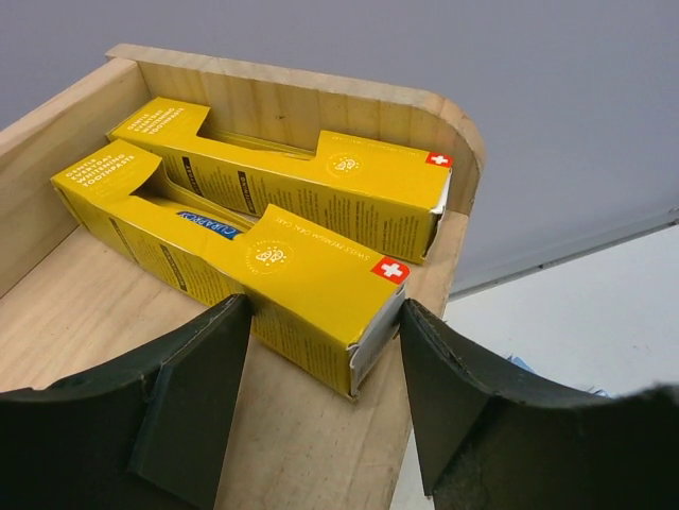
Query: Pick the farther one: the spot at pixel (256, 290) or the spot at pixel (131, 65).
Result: The spot at pixel (131, 65)
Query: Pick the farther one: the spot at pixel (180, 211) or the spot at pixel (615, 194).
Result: The spot at pixel (615, 194)
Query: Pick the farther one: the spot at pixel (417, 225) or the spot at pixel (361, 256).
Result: The spot at pixel (417, 225)
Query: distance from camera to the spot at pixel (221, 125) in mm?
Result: 218 mm
